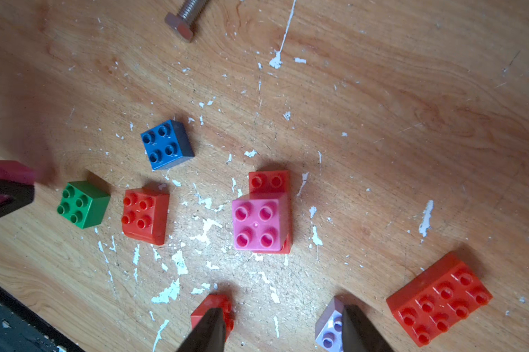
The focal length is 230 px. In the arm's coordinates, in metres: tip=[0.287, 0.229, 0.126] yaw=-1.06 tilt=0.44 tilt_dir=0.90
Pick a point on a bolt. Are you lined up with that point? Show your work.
Bolt: at (180, 22)
Where the gripper would land: (307, 240)
Offset right in the image ≈ -0.103 m
Offset up in the image ≈ 0.170 m
Image right, in the arm's axes = (cos(yaw), sin(yaw)) = (cos(-1.06), sin(-1.06)) = (0.489, -0.872)
Image up, in the arm's axes = (-sin(yaw), cos(yaw)) = (0.872, 0.489)
Move = offset right · image right + offset up · image up = -0.103 · (0.489, -0.872) + 0.170 · (0.872, 0.489) = (0.098, 0.173) m
New position = tip + move = (0.287, 0.229) + (0.098, 0.173) = (0.385, 0.402) m
Distance to move = √(0.098² + 0.173²) = 0.199 m
Lined up (within 0.02 m)? 0.199 ≥ 0.02, so no
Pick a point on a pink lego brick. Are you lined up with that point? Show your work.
Pink lego brick: at (260, 211)
Where the gripper would land: (307, 240)
Offset right in the image ≈ -0.024 m
Offset up in the image ≈ 0.034 m
Image right, in the arm's axes = (cos(yaw), sin(yaw)) = (cos(-1.06), sin(-1.06)) = (0.489, -0.872)
Image up, in the arm's axes = (-sin(yaw), cos(yaw)) = (0.872, 0.489)
Move = offset right · image right + offset up · image up = -0.024 · (0.489, -0.872) + 0.034 · (0.872, 0.489) = (0.018, 0.038) m
New position = tip + move = (0.287, 0.229) + (0.018, 0.038) = (0.305, 0.267) m
Distance to move = √(0.018² + 0.038²) = 0.042 m
Lined up (within 0.02 m)? 0.042 ≥ 0.02, so no
